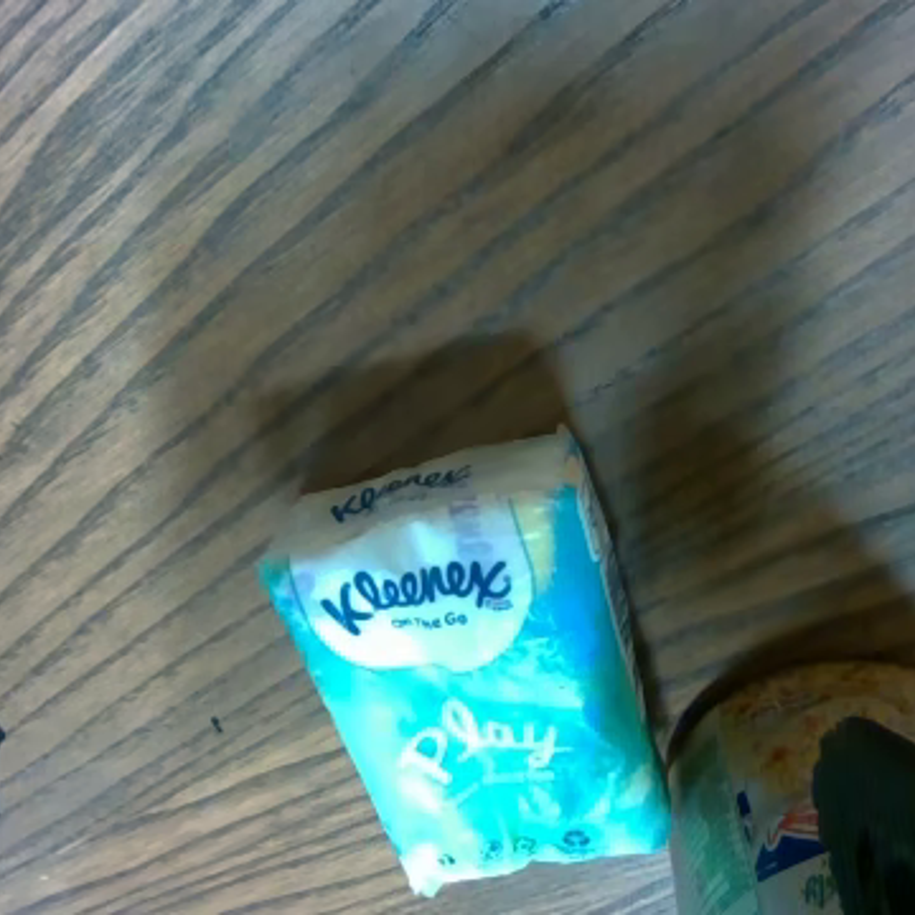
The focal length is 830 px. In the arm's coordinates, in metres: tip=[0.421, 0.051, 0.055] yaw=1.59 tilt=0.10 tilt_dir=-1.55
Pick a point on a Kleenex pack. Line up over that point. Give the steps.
Kleenex pack: pixel (458, 664)
Spot straight below the gripper: (447, 593)
Offset right in the picture ≈ 0.002 m
Offset up in the picture ≈ -0.013 m
Picture right, in the arm's axes = (cos(yaw), sin(yaw)) = (cos(1.59), sin(1.59)) = (-0.019, 1.000)
Picture up, in the arm's axes = (-sin(yaw), cos(yaw)) = (-1.000, -0.019)
Move = offset right × picture right + offset up × picture up = 0.002 × (-0.019, 1.000) + (-0.013) × (-1.000, -0.019) = (0.013, 0.002) m
New position = tip + move = (0.421, 0.051) + (0.013, 0.002) = (0.434, 0.053) m
Length of the move = √(0.013² + 0.002²) = 0.013 m
Lined up already (within 0.02 m)? 0.013 < 0.02, so yes
